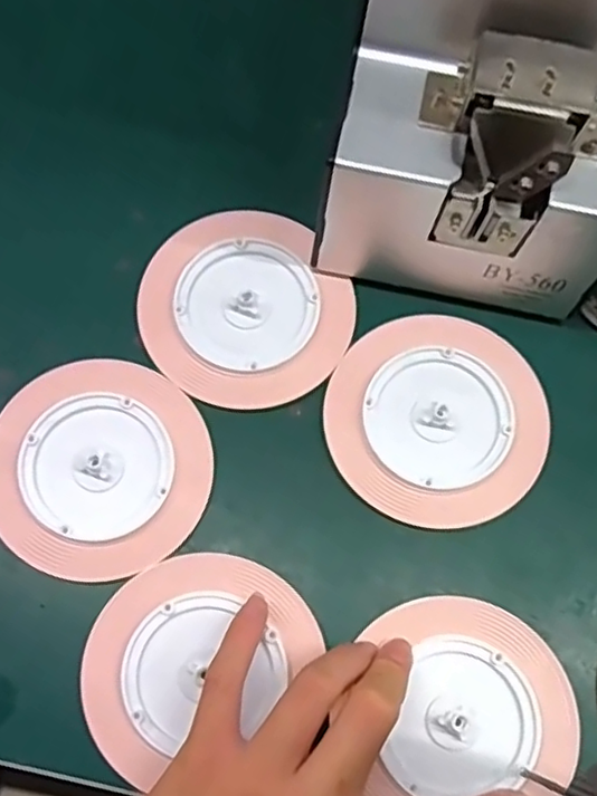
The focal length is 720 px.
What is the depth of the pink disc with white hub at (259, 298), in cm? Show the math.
Edges: (136, 310), (356, 310)
Physical span ≈ 10.6 cm
Span in pixels = 356 − 136 = 220 px
Depth = focal length × physical span / span in pixels = 720 × 10.6 / 220 = 34.7 cm
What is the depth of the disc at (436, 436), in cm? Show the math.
Edges: (322, 422), (550, 422)
Physical span ≈ 10.5 cm
Span in pixels = 550 − 322 = 228 px
Depth = focal length × physical span / span in pixels = 720 × 10.5 / 228 = 33.2 cm
